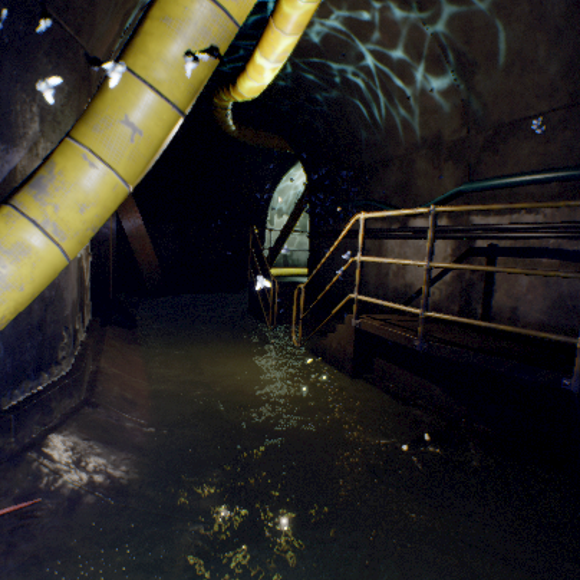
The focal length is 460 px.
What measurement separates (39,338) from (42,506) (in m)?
1.17

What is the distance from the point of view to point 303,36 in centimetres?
683

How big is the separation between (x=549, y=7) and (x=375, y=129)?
3.22 metres

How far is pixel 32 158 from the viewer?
2837 mm

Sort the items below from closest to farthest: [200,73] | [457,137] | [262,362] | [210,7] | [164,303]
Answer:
1. [210,7]
2. [200,73]
3. [457,137]
4. [262,362]
5. [164,303]

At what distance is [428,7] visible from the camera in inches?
212

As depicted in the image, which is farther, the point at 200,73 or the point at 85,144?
the point at 200,73

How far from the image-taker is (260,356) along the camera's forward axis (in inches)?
295

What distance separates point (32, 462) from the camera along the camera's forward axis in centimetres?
257

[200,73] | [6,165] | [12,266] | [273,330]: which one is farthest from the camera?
[273,330]

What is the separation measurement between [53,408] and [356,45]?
19.6ft

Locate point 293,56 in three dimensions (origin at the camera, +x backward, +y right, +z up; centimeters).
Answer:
(-747, 0, 367)

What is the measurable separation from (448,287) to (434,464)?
3.07 metres

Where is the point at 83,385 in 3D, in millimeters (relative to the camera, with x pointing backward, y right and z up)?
(-3761, -1804, -837)

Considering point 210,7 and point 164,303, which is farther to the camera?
point 164,303

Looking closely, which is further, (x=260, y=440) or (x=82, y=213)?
(x=260, y=440)

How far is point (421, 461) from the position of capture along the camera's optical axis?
3809 millimetres

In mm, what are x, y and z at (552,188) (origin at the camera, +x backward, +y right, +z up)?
(-4995, 2531, 983)

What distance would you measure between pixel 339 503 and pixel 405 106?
17.9 feet

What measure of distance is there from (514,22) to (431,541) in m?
4.71

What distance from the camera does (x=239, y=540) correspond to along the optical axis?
278 centimetres

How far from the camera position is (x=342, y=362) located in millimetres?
6019

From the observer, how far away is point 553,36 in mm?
4665
